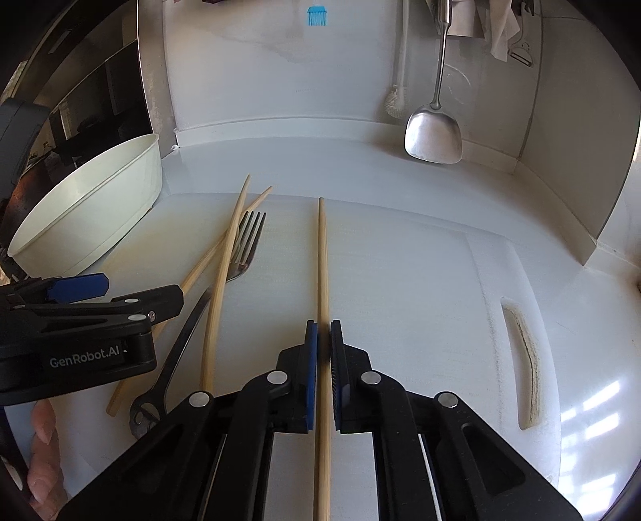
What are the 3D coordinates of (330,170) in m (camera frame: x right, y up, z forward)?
(0.011, 0.134, 0.302)

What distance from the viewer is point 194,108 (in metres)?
0.389

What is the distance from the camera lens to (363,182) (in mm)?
278

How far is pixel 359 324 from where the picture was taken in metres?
0.139

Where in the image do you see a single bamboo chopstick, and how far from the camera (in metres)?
(322, 256), 0.171 metres

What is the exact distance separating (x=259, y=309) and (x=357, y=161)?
27.5 cm

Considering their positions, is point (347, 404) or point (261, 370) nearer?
point (347, 404)

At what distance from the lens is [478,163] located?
1.247ft

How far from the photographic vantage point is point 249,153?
1.175 ft

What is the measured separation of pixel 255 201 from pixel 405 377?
200 mm

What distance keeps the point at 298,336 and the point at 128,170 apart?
9.51 inches

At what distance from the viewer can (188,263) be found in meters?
0.172

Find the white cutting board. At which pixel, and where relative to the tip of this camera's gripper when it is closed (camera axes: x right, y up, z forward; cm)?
(400, 280), offset (5.2, 3.2, 3.2)

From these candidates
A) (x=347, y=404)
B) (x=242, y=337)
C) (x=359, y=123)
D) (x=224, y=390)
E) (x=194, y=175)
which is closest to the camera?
(x=347, y=404)

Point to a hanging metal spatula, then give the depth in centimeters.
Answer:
(434,132), 30.3 centimeters

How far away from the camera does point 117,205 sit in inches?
7.21

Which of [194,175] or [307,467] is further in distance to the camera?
[194,175]

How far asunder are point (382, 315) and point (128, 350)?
5.13 inches

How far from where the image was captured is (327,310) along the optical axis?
0.459ft

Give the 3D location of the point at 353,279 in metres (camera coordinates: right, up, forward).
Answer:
(0.021, -0.004, 0.162)
